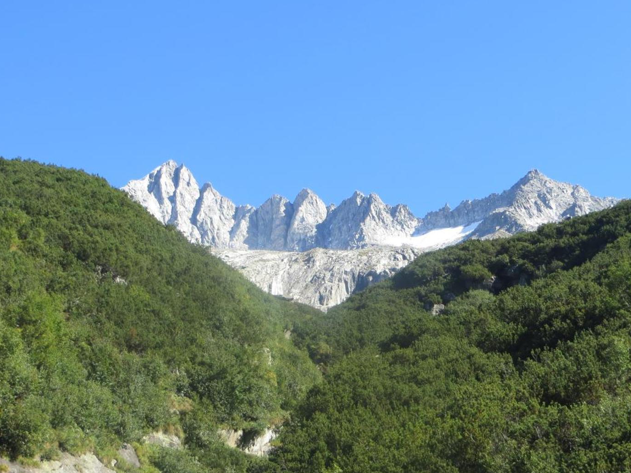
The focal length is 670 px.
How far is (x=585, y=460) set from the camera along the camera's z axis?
26725 millimetres

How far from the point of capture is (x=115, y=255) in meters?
61.5

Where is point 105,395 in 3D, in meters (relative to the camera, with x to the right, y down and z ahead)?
(-13.53, 10.32, 43.68)

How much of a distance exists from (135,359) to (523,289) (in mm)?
34658

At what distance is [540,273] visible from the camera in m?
77.6

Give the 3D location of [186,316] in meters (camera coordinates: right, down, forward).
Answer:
(-11.50, 7.25, 60.47)

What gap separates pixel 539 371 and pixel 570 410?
650cm

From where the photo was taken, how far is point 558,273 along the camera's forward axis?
6895 centimetres

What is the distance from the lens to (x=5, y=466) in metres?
33.5

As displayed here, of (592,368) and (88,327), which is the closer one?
(592,368)

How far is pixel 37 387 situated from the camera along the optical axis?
128 feet

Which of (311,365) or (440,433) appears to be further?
(311,365)

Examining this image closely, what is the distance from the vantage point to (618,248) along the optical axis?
6442 cm

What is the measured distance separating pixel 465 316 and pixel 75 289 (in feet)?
107

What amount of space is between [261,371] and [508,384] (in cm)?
2563

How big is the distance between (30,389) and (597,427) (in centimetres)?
3020

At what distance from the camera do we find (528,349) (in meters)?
47.2

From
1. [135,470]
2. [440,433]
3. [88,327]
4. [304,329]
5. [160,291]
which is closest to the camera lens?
[440,433]

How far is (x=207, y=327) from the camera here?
60.6 metres

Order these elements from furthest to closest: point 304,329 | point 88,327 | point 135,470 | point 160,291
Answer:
point 304,329 > point 160,291 > point 88,327 > point 135,470

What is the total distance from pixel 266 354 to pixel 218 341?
5296mm

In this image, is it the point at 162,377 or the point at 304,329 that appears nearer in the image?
the point at 162,377

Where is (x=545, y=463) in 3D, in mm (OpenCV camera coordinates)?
(9776, 9670, 27494)
